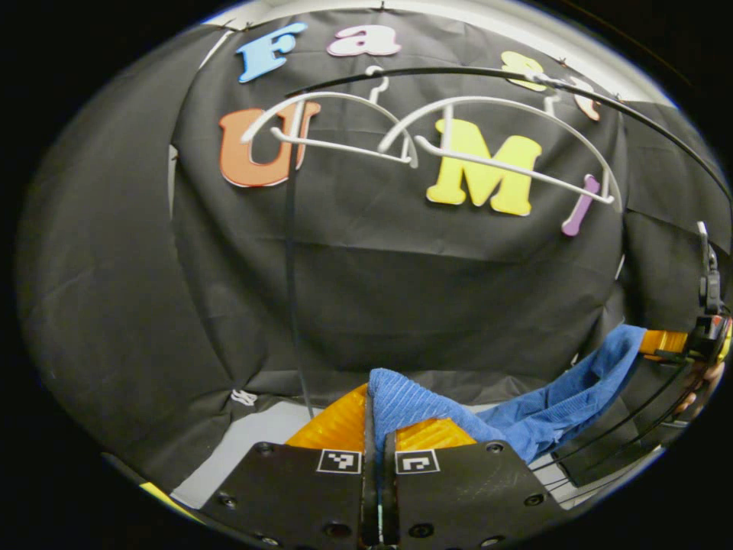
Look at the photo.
<question>Estimate the distance that separates the spot at (540,291) and the spot at (264,321). (Unit: cm) Answer in a sentence.</question>
<answer>The spot at (540,291) and the spot at (264,321) sit about 103.2 cm from each other.</answer>
<question>Depth check: which is nearer the camera, the spot at (540,291) or the spot at (264,321)? Answer in a sentence.</question>
<answer>Of the spot at (540,291) and the spot at (264,321), the lower depth value goes to the spot at (540,291).</answer>
<question>what is distance of the spot at (244,140) to the camera
(Unit: cm) Answer in a sentence.</question>
<answer>The estimated depth of the spot at (244,140) from the camera is 15.4 cm.</answer>
<question>Depth of the spot at (553,368) from the viewer in cm? Answer in a sentence.</question>
<answer>The range from the camera to the spot at (553,368) is 85.7 cm.</answer>
<question>Camera distance of the spot at (347,198) in cm? Answer in a sentence.</question>
<answer>The distance between the lens and the spot at (347,198) is 59.6 cm.</answer>
